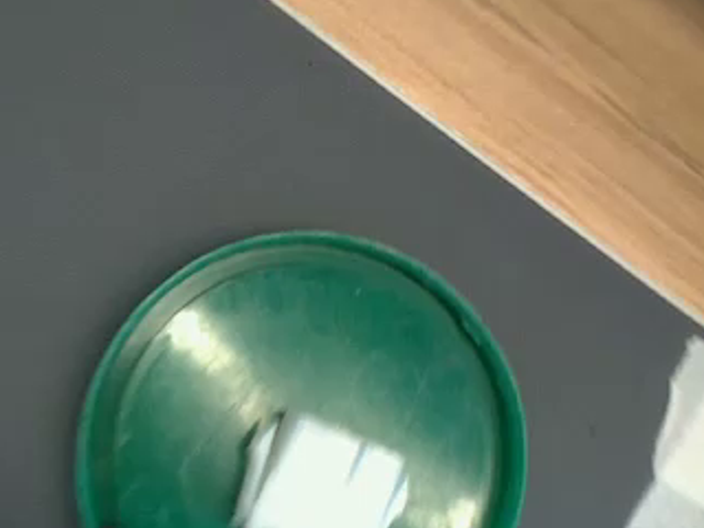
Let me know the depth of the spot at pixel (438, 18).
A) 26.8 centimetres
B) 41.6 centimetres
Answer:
A) 26.8 centimetres
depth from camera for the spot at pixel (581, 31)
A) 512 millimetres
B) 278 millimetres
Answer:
B) 278 millimetres
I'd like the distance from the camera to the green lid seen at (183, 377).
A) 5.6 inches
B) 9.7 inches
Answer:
B) 9.7 inches
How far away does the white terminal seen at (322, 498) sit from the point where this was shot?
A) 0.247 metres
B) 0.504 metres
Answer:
A) 0.247 metres
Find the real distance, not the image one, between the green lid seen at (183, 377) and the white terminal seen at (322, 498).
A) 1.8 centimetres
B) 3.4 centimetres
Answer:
B) 3.4 centimetres
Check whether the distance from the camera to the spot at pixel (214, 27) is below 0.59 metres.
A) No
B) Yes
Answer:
B) Yes
